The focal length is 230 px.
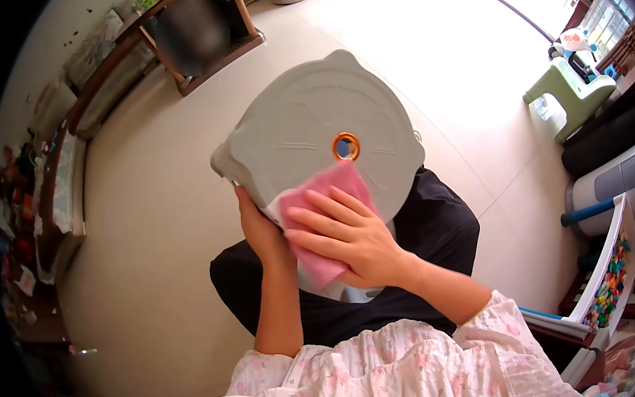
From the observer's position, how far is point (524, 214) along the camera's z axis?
0.755 m

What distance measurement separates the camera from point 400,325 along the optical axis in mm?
300

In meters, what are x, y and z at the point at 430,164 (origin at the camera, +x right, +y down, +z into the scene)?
(0.427, -0.133, 0.798)

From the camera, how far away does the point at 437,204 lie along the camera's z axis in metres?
0.558

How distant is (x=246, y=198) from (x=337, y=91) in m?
0.178

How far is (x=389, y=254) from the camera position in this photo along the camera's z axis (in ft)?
0.836

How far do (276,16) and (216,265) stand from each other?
1.781 metres

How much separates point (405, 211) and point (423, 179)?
11.7 centimetres

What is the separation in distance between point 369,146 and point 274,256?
0.185m

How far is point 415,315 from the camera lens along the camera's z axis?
0.380 meters

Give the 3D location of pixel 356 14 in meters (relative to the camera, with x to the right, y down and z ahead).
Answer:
(0.251, -1.366, 1.284)

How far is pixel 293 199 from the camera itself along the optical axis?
25.3 cm

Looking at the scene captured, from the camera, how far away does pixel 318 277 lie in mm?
237

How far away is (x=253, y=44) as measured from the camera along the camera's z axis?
3.892 feet

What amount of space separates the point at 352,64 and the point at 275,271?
0.289 m

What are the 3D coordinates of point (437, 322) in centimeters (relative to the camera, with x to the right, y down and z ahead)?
(24.4, 25.9, 38.2)

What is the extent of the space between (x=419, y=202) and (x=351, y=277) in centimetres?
44.8

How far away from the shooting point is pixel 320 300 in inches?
17.99
